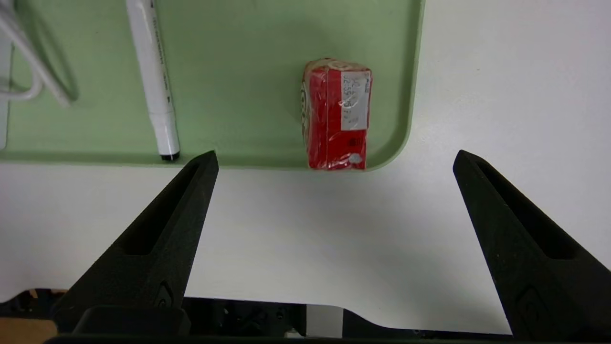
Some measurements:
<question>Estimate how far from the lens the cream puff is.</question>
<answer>This photo doesn't show any cream puff.</answer>
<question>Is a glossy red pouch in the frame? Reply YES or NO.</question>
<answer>YES</answer>
